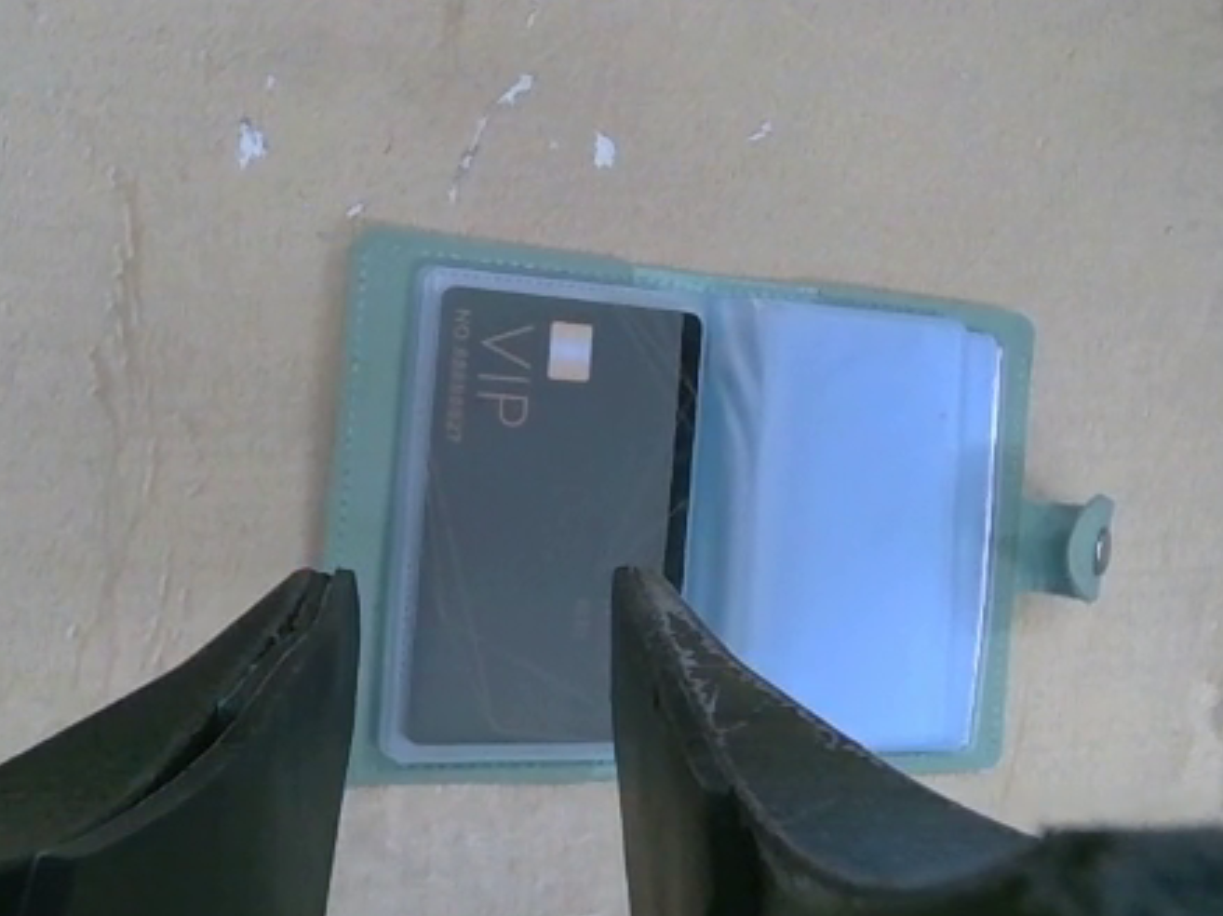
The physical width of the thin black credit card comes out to 0.053 m.
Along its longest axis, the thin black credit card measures 0.085 m.
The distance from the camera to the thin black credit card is 0.230 m.
